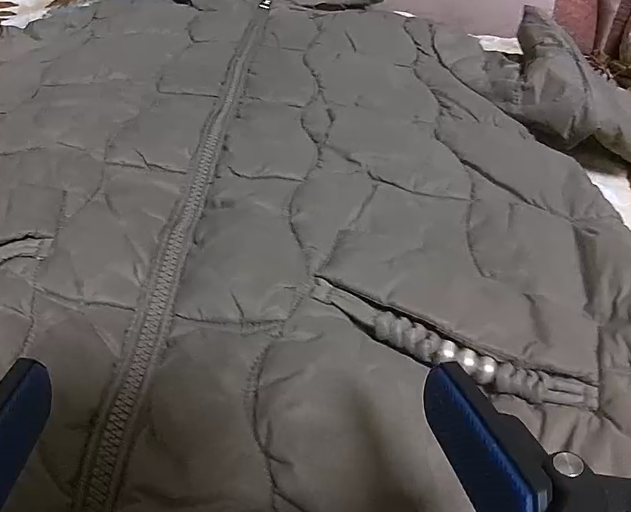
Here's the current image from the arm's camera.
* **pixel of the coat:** 216,239
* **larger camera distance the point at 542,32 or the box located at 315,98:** not visible
